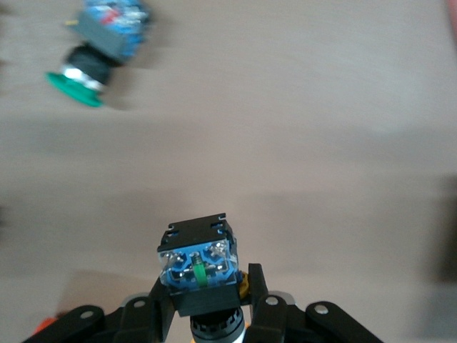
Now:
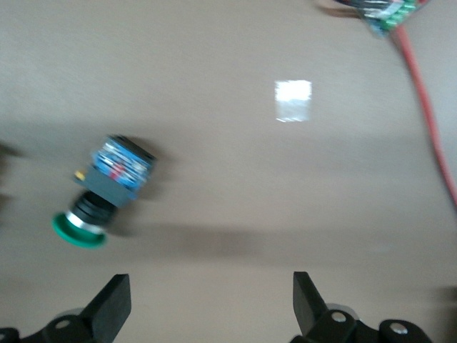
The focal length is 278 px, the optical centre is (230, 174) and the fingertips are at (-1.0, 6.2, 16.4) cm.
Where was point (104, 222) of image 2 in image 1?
[100, 79]
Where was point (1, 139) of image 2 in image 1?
out of view
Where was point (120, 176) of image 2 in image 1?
[114, 23]
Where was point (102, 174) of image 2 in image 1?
[96, 21]
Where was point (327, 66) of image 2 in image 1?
out of view
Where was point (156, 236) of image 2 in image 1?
[155, 109]
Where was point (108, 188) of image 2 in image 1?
[102, 35]
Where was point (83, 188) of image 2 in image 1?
[75, 44]
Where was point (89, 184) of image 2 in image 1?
[84, 28]
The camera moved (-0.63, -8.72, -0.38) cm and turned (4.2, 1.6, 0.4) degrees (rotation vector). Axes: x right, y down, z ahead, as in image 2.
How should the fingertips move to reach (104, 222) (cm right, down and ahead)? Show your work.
Same point in image 1: (100, 79)
Lens distortion: small
Corrected for the turn = (100, 79) rotated by (-4.2, -1.6, -0.4) degrees = (93, 101)
Shift in y = 101 − 222 = -121 px
Pixels from centre = 101 − 174 = -73 px
Depth = (focal length × move down − pixels from centre × move ahead) ÷ shift = (278 × (-8.72) − (-73) × (-0.38)) ÷ (-121) = (-2424.16 − 27.74) ÷ (-121) = -2451.9 ÷ (-121) = 20.3 cm
Right of the camera = (x − centre x) × depth ÷ focal length = (104 − 230) × 20.3 ÷ 278 = -9.2 cm
Down from the camera = (y − centre y) × depth ÷ focal length = (222 − 174) × 20.3 ÷ 278 = 3.5 cm
From the fingertips = (right, down, depth) − fingertips = (-9.2, 3.5, 20.3) − (-1.0, 6.2, 16.4) = (-8.2, -2.7, 3.9) cm
Between the fingers? no
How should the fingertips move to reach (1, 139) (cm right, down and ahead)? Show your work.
Same point in image 1: out of view, so can't triangulate
Depth ≈ 20.4 cm
Right of the camera ≈ -17.1 cm
Down from the camera ≈ -2.6 cm
From the fingertips = (right, down, depth) − fingertips = (-17.1, -2.6, 20.4) − (-1.0, 6.2, 16.4) = (-16.1, -8.8, 4.0) cm
Between the fingers? no
